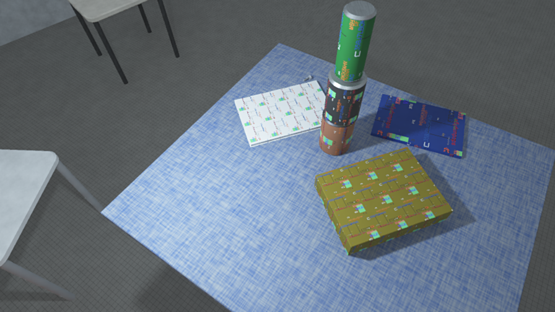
### I'd like to know the distance between the book at 281,112 and the box at 380,199. (in cm) Number only.
34.0

### What depth does the camera see the can at 354,39 at? (in cm) Number only.
56.3

### Depth estimate for point 351,117, please. (in cm) Number only.
69.9

